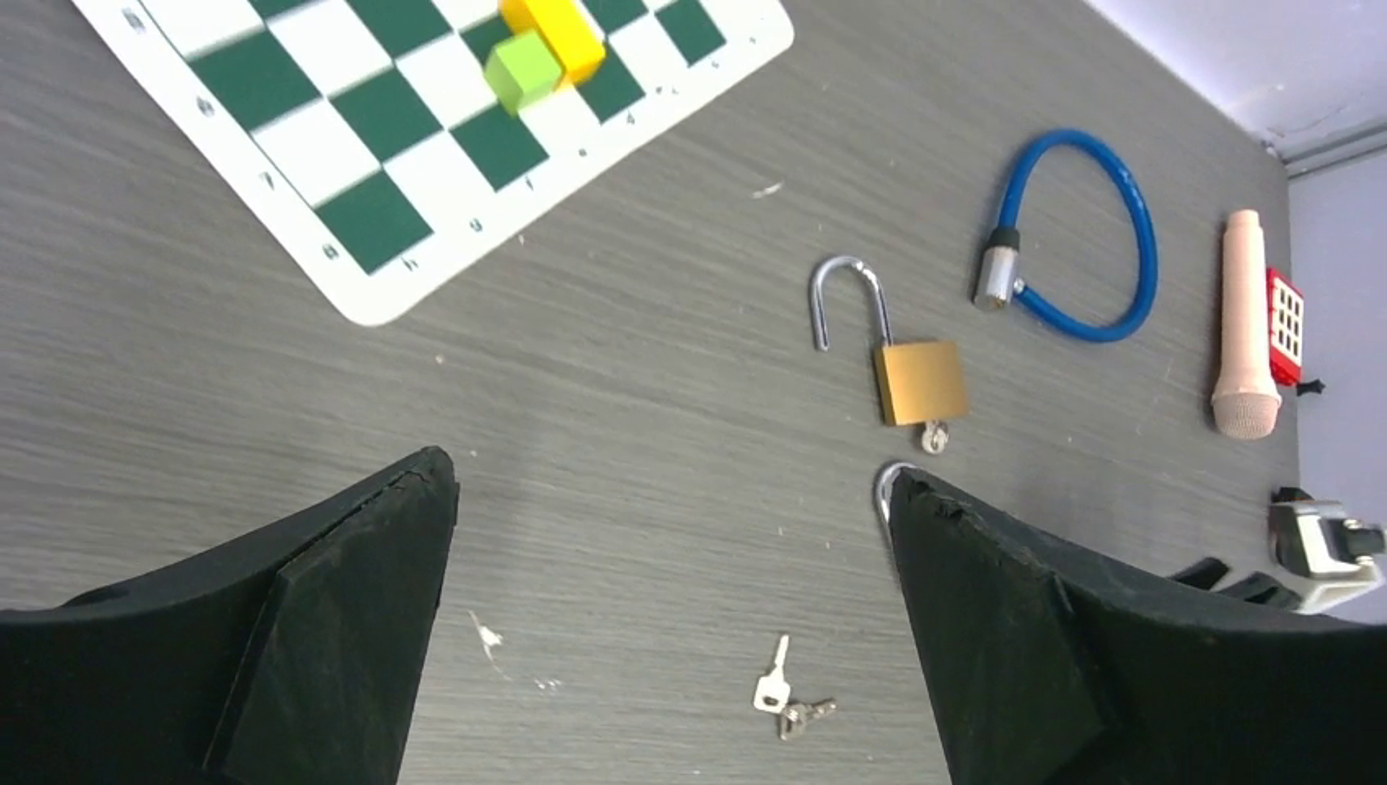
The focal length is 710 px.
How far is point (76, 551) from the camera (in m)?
0.252
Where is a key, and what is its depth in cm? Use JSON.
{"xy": [772, 687], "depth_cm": 38.0}
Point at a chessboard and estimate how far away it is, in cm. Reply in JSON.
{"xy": [324, 94], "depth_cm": 31.2}
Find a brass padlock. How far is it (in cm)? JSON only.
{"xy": [916, 367], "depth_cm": 44.6}
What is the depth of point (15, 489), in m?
0.246
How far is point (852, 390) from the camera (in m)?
0.439
